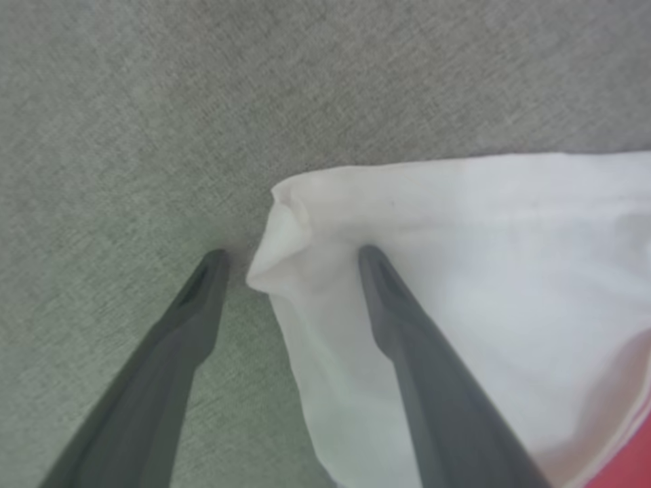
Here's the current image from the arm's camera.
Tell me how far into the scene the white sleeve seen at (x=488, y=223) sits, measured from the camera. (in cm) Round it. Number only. 9
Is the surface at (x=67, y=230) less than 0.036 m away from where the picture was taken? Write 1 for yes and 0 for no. 0
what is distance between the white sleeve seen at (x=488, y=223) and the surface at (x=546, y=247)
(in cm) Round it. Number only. 2
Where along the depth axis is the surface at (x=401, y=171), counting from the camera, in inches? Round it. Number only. 3
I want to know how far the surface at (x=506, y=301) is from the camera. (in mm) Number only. 101
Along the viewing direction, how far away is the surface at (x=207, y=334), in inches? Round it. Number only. 3
